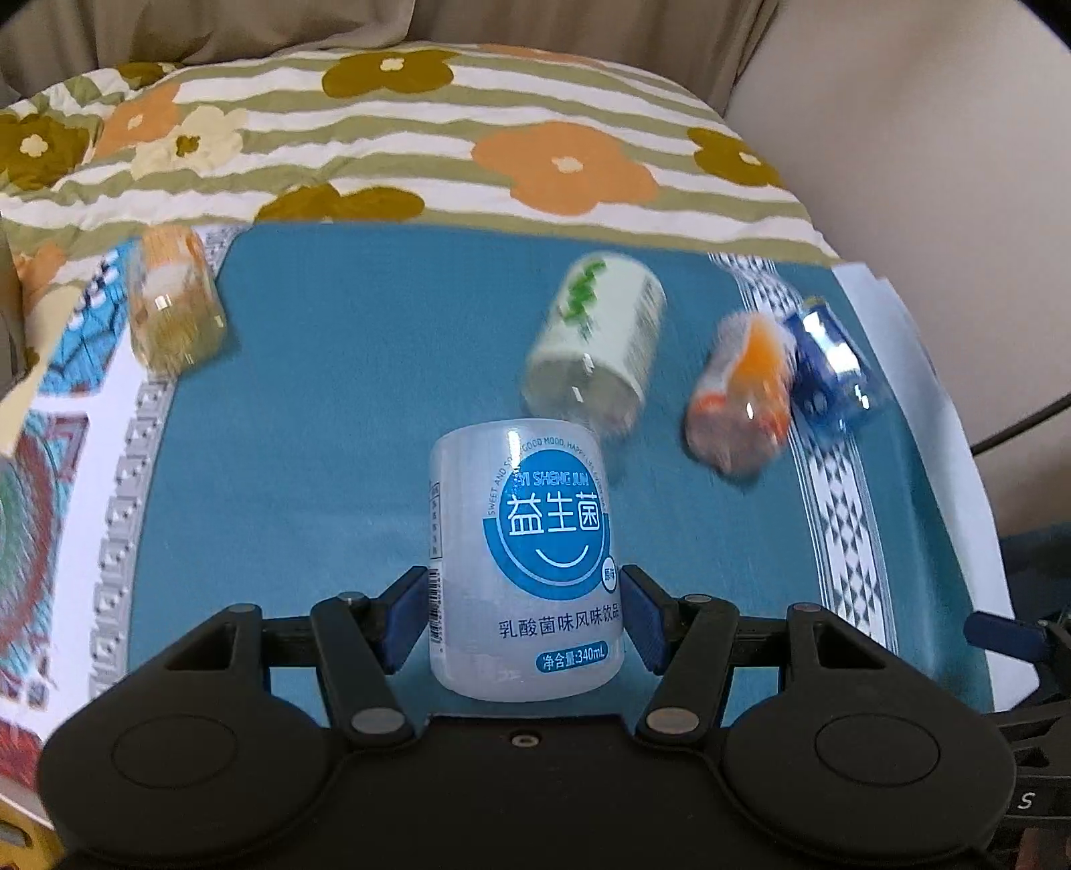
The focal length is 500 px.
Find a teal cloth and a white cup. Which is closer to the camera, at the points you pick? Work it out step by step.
Teal cloth: at (377, 339), depth ≈ 28.1 cm
White cup: at (526, 602), depth ≈ 12.0 cm
Compare the depths: 12.0 < 28.1
Closer to the camera: white cup
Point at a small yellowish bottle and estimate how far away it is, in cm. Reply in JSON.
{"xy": [176, 312], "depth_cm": 21.6}
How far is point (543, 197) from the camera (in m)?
0.64
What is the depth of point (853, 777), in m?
0.04
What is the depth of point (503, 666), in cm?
11.9
